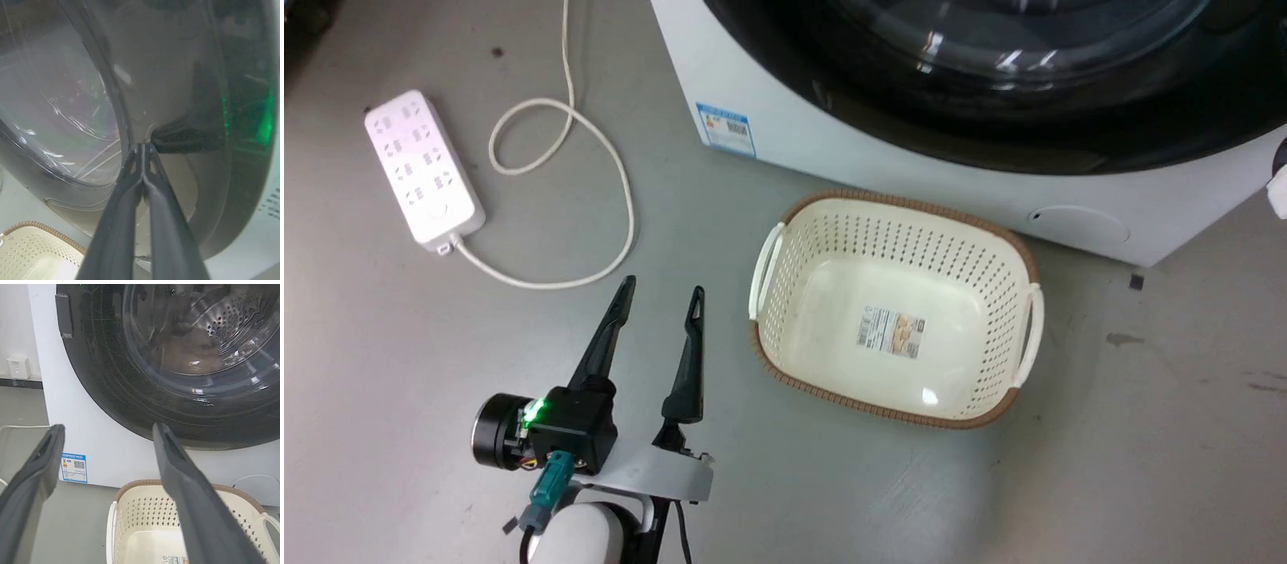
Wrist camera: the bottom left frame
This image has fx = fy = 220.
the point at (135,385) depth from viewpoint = 40.2 cm
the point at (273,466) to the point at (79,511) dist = 48.0 cm
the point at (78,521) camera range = 56.2 cm
